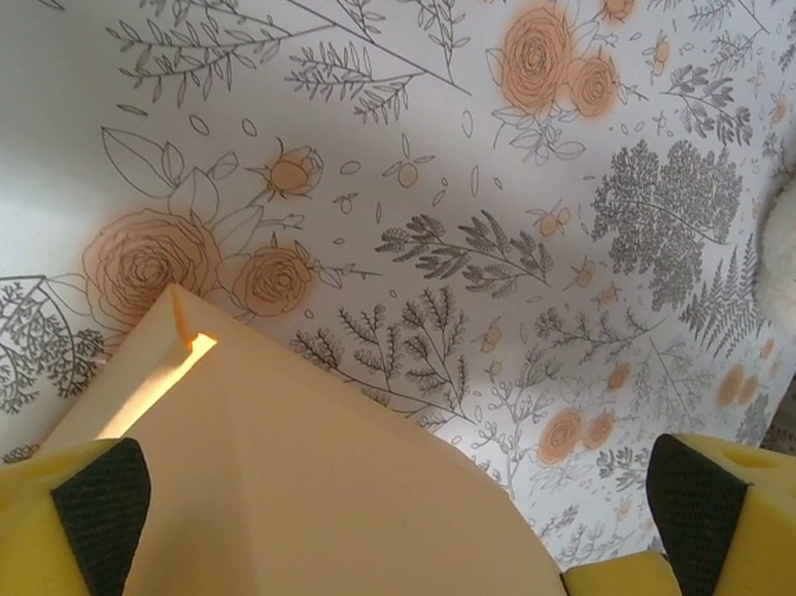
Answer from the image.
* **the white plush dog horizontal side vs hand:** Right.
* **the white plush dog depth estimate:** 14.4 inches.
